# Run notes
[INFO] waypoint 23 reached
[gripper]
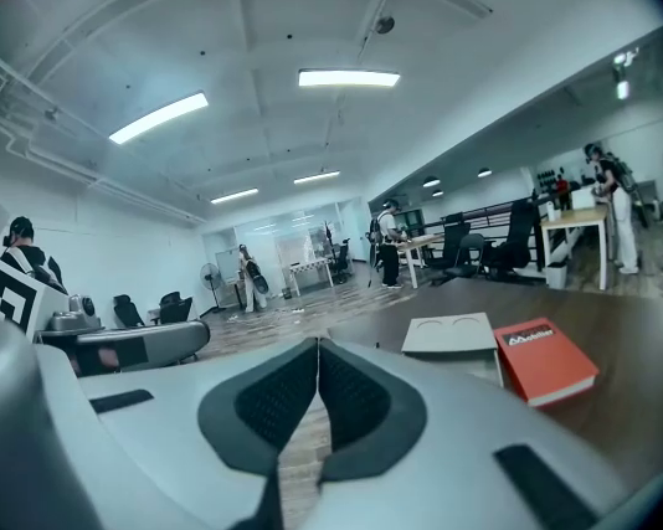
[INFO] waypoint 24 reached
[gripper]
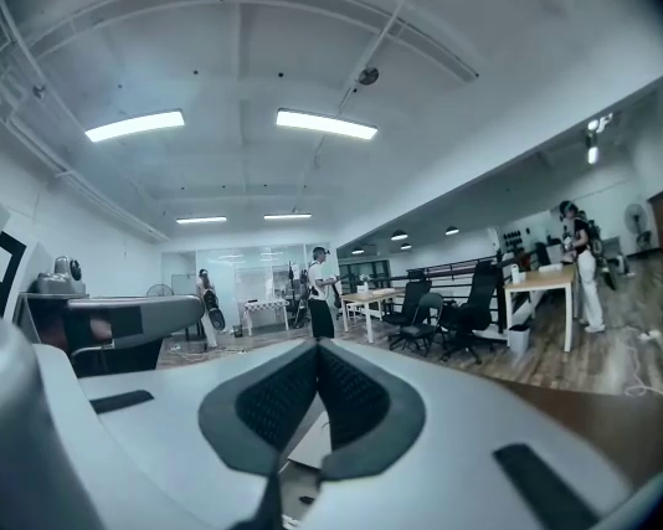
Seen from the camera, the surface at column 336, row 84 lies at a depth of 1.83 meters.
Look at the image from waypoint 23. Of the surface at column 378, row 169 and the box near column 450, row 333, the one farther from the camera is the surface at column 378, row 169.
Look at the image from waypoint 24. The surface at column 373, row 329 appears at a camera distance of 3.65 meters.
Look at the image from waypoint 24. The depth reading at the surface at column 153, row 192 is 3.26 meters.
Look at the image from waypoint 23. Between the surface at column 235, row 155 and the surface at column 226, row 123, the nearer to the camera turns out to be the surface at column 226, row 123.
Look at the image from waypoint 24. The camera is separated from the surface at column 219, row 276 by 4.61 meters.
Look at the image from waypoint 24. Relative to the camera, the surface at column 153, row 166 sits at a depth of 2.52 meters.
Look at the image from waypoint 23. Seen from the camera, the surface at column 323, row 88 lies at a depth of 2.35 meters.
